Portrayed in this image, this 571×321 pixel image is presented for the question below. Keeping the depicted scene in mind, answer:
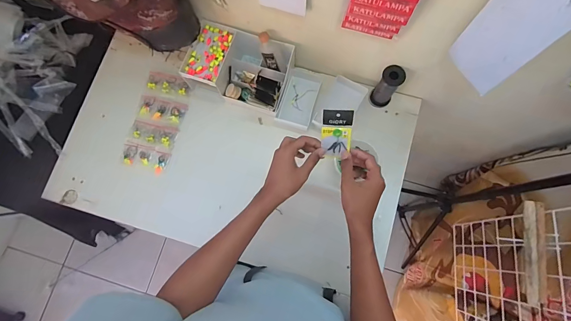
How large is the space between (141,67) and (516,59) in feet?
2.654

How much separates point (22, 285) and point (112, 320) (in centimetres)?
168.0

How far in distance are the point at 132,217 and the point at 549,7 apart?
32.32 inches

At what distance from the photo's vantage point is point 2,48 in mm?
795

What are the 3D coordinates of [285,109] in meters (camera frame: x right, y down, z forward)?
(0.001, -0.128, 0.790)

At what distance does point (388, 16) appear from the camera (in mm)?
526

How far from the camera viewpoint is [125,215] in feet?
2.418

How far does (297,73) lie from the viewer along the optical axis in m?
0.799

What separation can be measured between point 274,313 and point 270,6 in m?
0.534

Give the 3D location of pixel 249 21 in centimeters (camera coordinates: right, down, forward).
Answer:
(-7.8, -30.1, 68.5)

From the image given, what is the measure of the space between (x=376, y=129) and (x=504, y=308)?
1.628 ft

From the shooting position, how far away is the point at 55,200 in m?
0.751

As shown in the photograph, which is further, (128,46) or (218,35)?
(128,46)

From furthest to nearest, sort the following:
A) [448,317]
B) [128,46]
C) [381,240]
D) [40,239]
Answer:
1. [40,239]
2. [448,317]
3. [128,46]
4. [381,240]

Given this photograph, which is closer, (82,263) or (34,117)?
(34,117)

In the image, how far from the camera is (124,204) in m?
0.745

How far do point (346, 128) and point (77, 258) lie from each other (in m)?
1.386

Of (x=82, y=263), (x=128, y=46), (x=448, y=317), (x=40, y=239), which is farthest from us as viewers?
(x=40, y=239)

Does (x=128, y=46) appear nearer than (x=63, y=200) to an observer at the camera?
No

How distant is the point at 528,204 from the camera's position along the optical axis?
0.601 metres

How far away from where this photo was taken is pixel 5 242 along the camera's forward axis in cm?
136.0

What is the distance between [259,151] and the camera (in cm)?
77.7

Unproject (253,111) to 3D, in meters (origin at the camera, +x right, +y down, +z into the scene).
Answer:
(-0.080, -0.123, 0.791)
